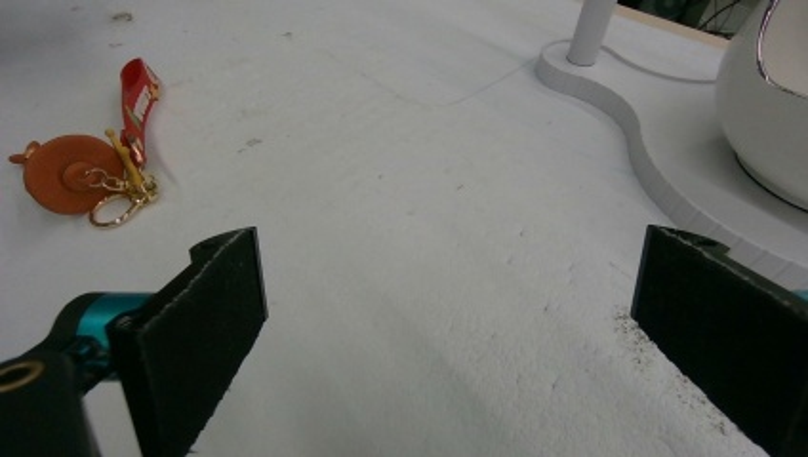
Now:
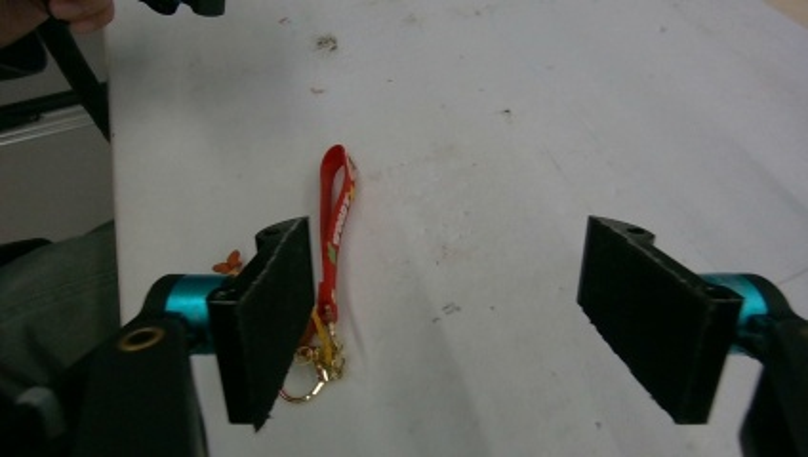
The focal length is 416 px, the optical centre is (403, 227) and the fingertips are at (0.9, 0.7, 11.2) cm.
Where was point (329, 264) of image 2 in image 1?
[132, 122]
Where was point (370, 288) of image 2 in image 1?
[179, 145]
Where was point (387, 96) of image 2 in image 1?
[183, 39]
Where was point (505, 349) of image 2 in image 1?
[302, 153]
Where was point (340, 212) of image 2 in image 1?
[141, 94]
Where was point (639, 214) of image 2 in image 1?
[396, 68]
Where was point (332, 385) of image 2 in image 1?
[146, 208]
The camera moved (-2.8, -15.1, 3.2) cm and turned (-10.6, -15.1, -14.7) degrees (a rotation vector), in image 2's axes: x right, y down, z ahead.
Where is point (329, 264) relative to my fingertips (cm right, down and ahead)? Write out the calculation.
In image 1: (132, 122)
Lens distortion: small
Without the rotation = (132, 122) rotated by (10.6, 15.1, 14.7) degrees = (295, 3)
Shift in y = 3 − 264 = -261 px
Pixels from centre = 3 − 227 = -224 px
Depth = (focal length × move down − pixels from centre × move ahead) / shift = (416 × (-15.1) − (-224) × 3.2) / (-261) = (-6281.6 − (-716.8)) / (-261) = -5564.8 / (-261) = 21.3 cm
Right of the camera = (x − centre x) × depth / focal length = (329 − 403) × 21.3 / 416 = -3.8 cm
Down from the camera = (y − centre y) × depth / focal length = (264 − 227) × 21.3 / 416 = 1.9 cm
From the fingertips = (right, down, depth) − fingertips = (-3.8, 1.9, 21.3) − (0.9, 0.7, 11.2) = (-4.7, 1.2, 10.1) cm
Between the fingers? no
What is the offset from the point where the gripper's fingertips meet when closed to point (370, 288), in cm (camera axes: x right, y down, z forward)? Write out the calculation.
In image 1: (179, 145)
Lens distortion: small
Without the rotation = (179, 145) rotated by (10.6, 15.1, 14.7) degrees = (331, 33)
Shift in y = 33 − 288 = -255 px
Pixels from centre = 33 − 227 = -194 px
Depth = (focal length × move down − pixels from centre × move ahead) / shift = (416 × (-15.1) − (-194) × 3.2) / (-255) = (-6281.6 − (-620.8)) / (-255) = -5660.8 / (-255) = 22.2 cm
Right of the camera = (x − centre x) × depth / focal length = (370 − 403) × 22.2 / 416 = -1.8 cm
Down from the camera = (y − centre y) × depth / focal length = (288 − 227) × 22.2 / 416 = 3.3 cm
From the fingertips = (right, down, depth) − fingertips = (-1.8, 3.3, 22.2) − (0.9, 0.7, 11.2) = (-2.7, 2.6, 11.0) cm
Between the fingers? no
